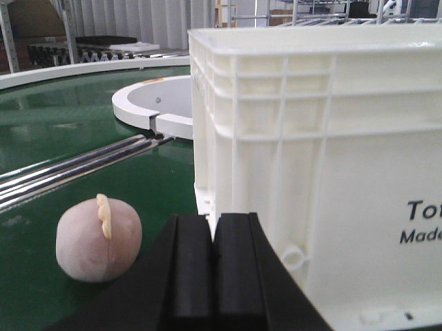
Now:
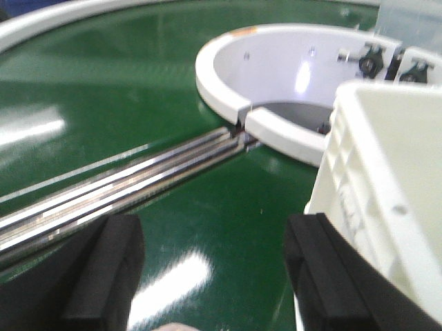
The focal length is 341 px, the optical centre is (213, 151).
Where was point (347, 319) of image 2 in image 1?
on the gripper
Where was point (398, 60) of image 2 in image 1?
hidden
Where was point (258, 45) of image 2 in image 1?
[167, 91]
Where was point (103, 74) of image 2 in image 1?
[27, 117]
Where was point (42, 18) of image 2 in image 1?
out of view
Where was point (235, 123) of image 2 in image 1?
[148, 128]
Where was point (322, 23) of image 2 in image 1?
hidden
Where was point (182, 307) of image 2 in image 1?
hidden
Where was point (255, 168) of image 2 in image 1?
[166, 151]
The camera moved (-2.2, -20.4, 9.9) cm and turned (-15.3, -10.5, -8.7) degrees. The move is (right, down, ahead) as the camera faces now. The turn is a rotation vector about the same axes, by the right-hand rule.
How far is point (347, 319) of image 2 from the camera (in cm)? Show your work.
Same point in image 1: it moves with the camera, so can't triangulate
Estimated depth ≈ 7.3 cm
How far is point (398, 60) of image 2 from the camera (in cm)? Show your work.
Same point in image 1: hidden, so can't triangulate
Estimated depth ≈ 88.0 cm
